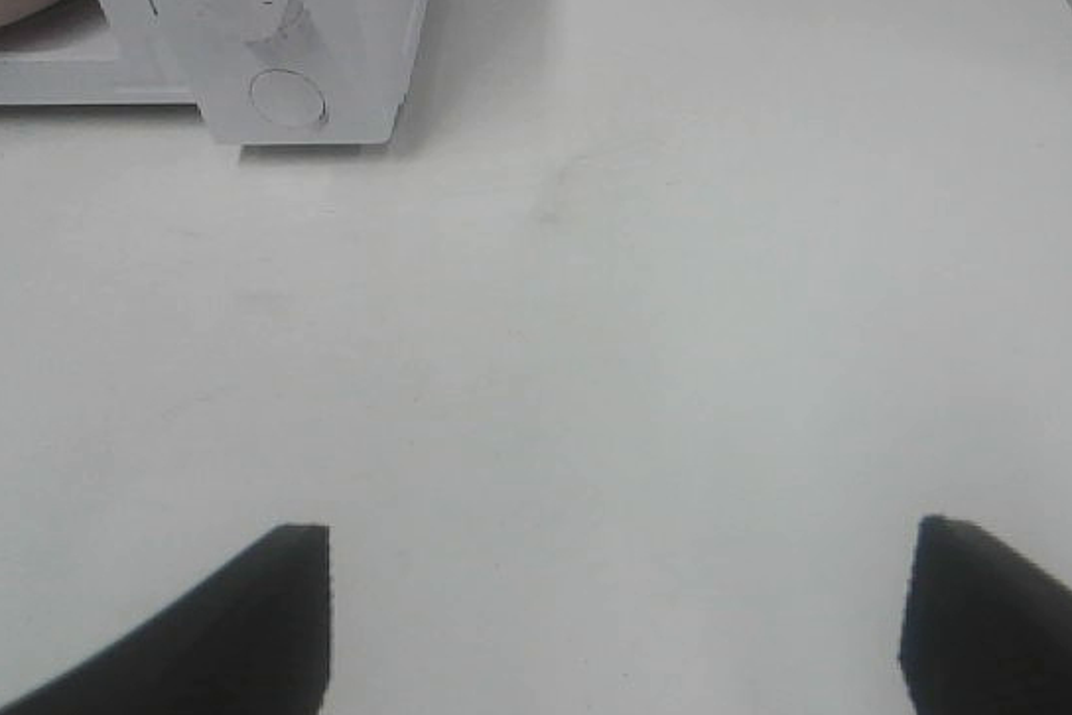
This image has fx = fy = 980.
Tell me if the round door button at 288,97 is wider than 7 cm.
No
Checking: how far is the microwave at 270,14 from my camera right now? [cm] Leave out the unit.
43.8
